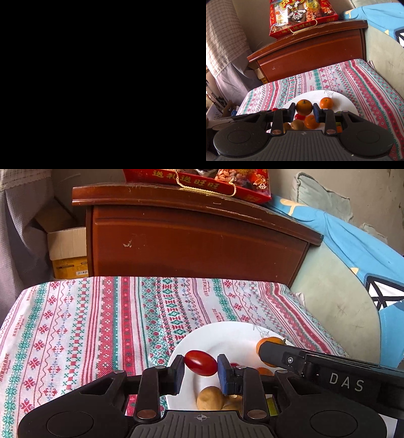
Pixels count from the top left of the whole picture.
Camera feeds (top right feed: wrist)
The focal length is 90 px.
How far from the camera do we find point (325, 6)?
328mm

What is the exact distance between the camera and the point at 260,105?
0.31 metres

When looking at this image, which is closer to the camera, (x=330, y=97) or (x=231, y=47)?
(x=330, y=97)

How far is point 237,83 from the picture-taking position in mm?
481

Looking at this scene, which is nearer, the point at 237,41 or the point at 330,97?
the point at 330,97

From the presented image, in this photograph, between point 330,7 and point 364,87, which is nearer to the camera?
point 364,87

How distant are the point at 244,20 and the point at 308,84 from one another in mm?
808

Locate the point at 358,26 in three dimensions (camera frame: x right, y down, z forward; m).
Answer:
(0.186, -0.194, 0.226)

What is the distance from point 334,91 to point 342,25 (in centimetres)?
21.3

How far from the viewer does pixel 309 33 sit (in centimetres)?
26.2

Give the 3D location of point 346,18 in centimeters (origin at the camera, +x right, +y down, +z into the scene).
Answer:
(22.0, -33.2, 34.5)

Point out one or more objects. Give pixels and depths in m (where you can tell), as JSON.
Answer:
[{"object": "small orange", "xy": [304, 107], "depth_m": 0.132}, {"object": "red tomato", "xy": [300, 116]}]

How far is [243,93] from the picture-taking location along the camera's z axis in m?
0.53

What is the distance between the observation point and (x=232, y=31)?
1.328 ft

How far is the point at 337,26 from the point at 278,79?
1.045ft

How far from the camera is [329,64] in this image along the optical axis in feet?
1.11

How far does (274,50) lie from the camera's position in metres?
0.30

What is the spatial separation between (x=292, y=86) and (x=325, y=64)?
0.491 feet
